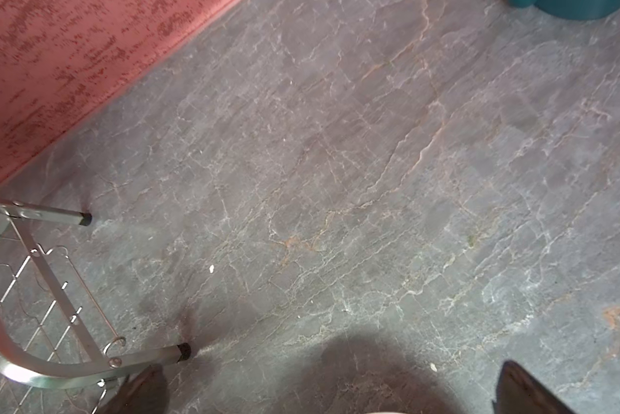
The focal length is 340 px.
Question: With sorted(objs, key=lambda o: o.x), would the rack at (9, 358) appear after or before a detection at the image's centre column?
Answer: before

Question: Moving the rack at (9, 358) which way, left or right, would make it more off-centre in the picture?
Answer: left

